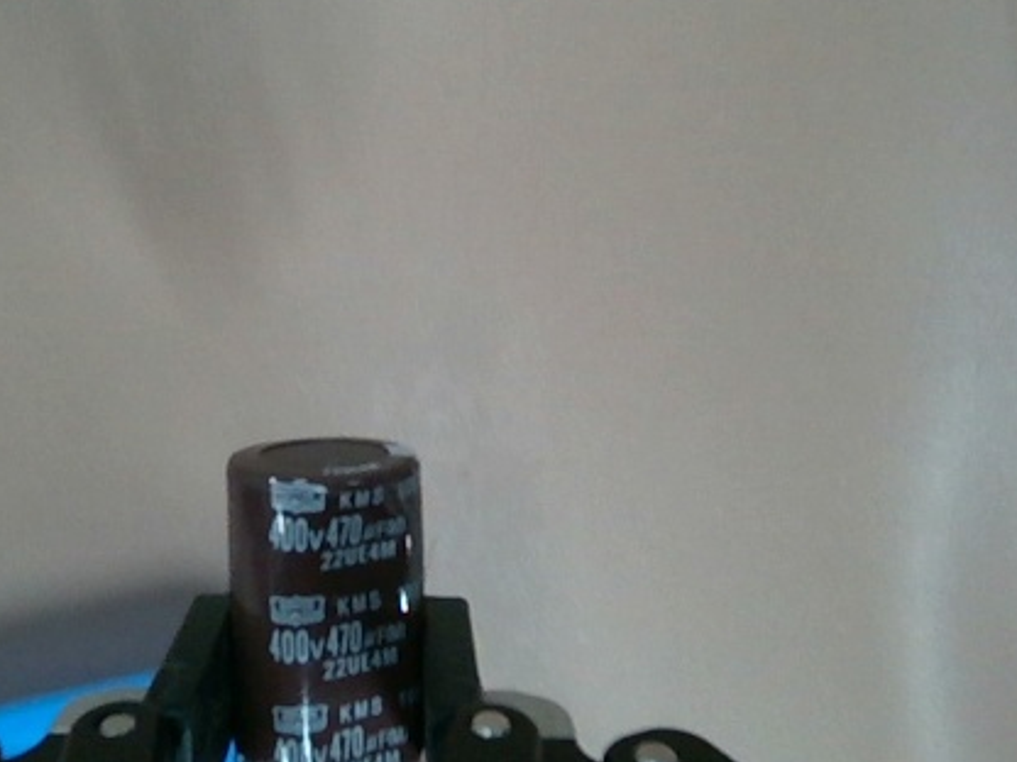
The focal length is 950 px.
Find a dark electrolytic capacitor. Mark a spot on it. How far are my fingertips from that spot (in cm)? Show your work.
Where the fingertips would meet: at (327, 683), depth ≈ 16.4 cm
Dark electrolytic capacitor: at (321, 511), depth ≈ 13.6 cm
Forward = object depth - fingertip depth = 13.6 - 16.4 = -2.8 cm
Right of the fingertips ≈ 0.1 cm
Down from the fingertips ≈ -3.6 cm
Distance = sqrt(forward^2 + right^2 + down^2) = sqrt((-2.8)^2 + 0.1^2 + (-3.6)^2) = 4.6 cm
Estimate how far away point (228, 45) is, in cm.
26.4
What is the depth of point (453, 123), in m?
0.276
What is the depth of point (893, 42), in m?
0.282
